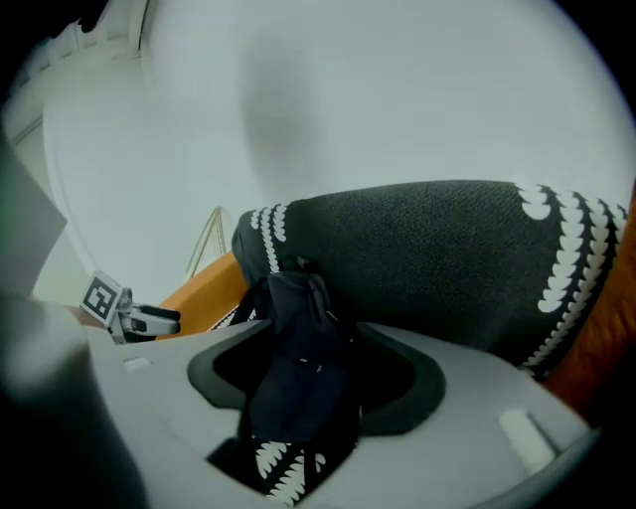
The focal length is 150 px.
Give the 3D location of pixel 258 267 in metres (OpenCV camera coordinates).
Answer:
(-0.202, 0.056, 0.494)

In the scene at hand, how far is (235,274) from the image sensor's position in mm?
548

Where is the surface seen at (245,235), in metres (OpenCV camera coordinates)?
(-0.255, -0.059, 0.502)

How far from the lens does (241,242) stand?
53.8 cm

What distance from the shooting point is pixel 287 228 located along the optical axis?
34.7cm

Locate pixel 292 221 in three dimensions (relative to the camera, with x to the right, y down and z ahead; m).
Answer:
(-0.057, -0.068, 0.331)

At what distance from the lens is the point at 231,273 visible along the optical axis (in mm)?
536

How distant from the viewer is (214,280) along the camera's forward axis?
1.608ft

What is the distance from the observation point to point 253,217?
0.444m

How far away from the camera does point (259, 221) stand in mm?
421

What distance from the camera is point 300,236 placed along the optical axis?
326mm

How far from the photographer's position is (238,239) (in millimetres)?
554
